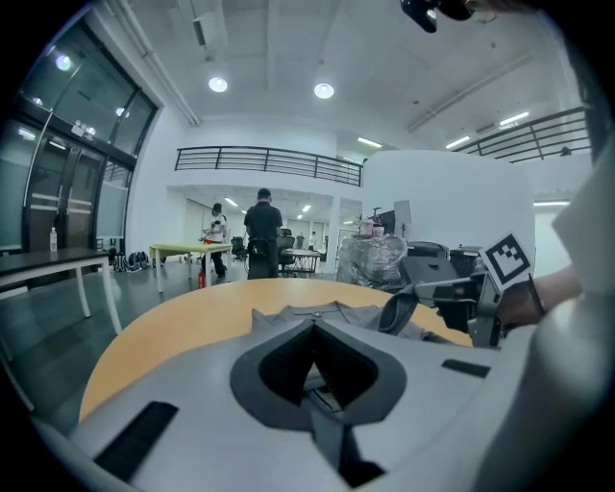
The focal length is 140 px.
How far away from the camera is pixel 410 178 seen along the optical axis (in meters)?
2.381

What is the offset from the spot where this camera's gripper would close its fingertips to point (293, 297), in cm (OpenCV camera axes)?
(-7.7, 14.8, 45.6)

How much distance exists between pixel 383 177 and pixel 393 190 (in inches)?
23.09

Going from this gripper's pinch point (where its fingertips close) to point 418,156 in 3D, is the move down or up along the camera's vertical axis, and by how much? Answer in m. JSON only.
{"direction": "up", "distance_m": 1.814}

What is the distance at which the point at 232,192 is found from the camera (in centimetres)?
436.9

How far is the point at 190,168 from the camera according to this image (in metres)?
3.426

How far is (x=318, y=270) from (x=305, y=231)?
3.660 metres

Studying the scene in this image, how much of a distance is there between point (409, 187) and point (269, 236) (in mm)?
2760

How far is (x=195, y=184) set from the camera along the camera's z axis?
344.4 centimetres

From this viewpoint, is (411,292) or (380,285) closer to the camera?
(411,292)

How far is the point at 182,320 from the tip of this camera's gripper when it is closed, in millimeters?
410

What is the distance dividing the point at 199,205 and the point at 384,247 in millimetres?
7151

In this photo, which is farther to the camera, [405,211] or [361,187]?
[361,187]

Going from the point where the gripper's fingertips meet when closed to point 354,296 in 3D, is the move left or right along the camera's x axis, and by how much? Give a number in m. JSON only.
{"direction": "right", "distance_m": 0.190}

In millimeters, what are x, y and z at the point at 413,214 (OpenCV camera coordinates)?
(1916, -613, 2339)

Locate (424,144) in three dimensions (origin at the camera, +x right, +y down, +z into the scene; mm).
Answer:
(5013, -4560, 4614)

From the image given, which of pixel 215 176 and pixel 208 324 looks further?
pixel 215 176

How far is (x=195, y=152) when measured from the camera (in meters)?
3.399

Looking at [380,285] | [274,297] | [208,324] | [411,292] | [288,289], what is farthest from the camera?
[380,285]

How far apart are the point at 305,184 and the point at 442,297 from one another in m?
4.278

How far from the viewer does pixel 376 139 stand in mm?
4350

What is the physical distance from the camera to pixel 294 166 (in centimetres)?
404.3

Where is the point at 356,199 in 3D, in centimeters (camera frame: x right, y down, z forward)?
(140.2, -149.3, 425.3)

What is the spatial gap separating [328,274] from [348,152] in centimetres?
504.0

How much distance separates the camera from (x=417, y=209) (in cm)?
225.6

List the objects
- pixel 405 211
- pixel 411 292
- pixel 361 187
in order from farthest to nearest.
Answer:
pixel 361 187
pixel 405 211
pixel 411 292

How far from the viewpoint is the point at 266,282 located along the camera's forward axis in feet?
2.314
